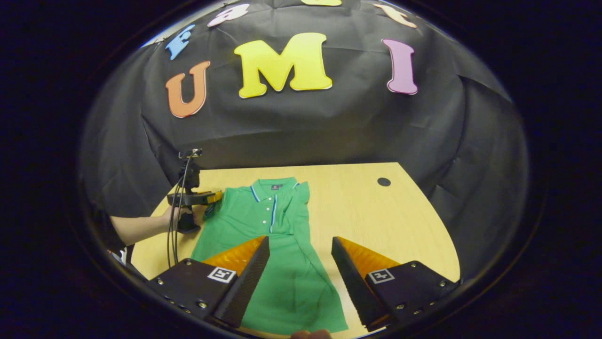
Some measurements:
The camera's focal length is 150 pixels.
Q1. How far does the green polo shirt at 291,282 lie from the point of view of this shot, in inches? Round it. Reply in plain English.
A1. The green polo shirt at 291,282 sits 9 in from the camera.

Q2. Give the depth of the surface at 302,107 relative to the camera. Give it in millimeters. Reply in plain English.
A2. Relative to the camera, the surface at 302,107 sits at a depth of 499 mm.

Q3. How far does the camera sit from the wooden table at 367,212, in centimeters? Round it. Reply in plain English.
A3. Measured from the camera, the wooden table at 367,212 is 40 cm away.

